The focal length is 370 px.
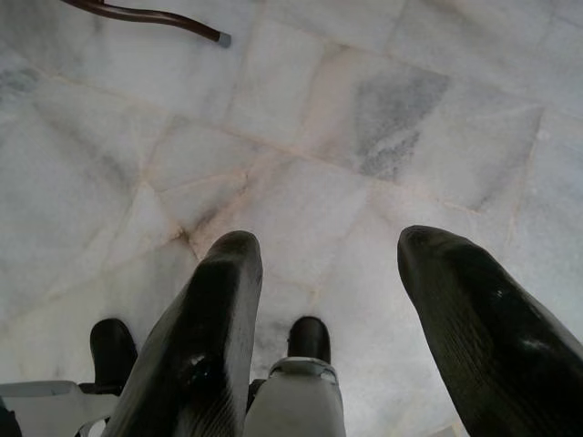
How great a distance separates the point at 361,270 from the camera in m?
0.65

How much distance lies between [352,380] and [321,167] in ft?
1.25

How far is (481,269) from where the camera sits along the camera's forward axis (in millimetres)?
69

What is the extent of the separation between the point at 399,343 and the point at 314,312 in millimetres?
153

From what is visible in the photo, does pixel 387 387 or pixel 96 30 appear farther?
pixel 96 30

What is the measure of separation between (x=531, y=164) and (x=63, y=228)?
0.89 meters

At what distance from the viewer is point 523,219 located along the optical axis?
66.8 centimetres

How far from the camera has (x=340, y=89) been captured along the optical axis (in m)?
0.73

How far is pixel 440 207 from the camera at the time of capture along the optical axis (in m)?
0.67

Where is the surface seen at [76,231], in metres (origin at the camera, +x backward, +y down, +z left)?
(-0.695, 0.028, 0.414)

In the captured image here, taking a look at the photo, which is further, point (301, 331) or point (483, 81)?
point (483, 81)

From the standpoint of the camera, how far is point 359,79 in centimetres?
72.8

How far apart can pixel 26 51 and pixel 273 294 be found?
0.77m

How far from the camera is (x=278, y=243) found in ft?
2.20

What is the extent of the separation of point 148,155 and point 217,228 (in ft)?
0.67

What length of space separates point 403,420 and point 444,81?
0.62m

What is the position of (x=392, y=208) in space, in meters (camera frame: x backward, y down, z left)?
(-0.675, -0.016, -0.180)

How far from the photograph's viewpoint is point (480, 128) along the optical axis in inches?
27.50

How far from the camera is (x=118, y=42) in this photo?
78.5cm

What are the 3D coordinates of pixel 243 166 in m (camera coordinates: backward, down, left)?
(-0.704, -0.096, 0.096)
